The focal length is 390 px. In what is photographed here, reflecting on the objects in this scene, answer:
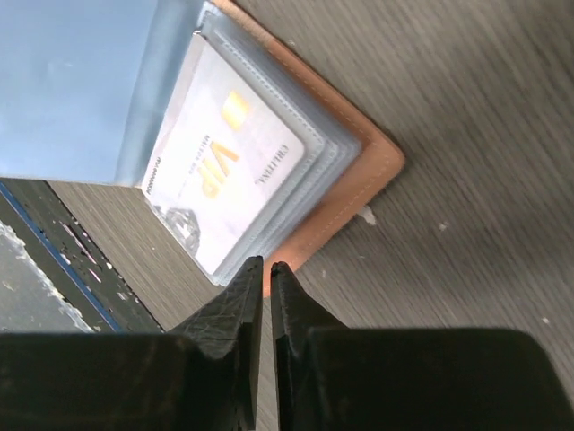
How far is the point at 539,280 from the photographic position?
12.2 cm

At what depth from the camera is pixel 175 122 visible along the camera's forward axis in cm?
14.5

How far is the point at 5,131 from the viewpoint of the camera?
142mm

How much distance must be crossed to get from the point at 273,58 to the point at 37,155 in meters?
0.103

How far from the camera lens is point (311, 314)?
0.298 ft

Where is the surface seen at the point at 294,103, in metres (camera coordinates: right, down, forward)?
(0.002, -0.033, 0.116)

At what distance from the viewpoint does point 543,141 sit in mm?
103

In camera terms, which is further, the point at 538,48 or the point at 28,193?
the point at 28,193

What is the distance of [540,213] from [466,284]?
35 mm

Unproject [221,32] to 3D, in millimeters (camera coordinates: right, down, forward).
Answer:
(-21, -57, 122)

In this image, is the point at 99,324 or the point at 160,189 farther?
the point at 99,324

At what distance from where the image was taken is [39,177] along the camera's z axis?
0.159 m

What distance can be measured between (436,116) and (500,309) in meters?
0.070

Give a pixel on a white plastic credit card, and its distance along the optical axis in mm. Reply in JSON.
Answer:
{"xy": [225, 162], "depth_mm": 137}

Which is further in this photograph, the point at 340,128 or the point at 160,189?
the point at 160,189

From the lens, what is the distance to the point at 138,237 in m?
0.227

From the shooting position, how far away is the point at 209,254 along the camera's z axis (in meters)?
0.164

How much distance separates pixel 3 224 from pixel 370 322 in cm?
31.6
